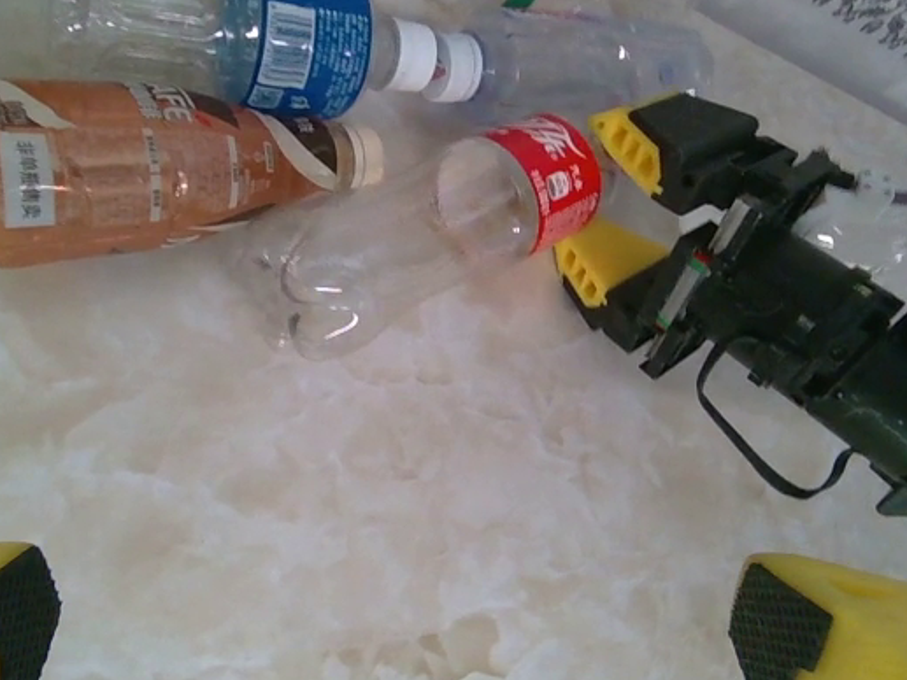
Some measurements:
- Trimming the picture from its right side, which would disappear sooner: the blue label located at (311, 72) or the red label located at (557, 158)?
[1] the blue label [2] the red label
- [2] the red label
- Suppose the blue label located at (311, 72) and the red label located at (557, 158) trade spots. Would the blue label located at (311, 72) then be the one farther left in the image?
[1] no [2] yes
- [1] no
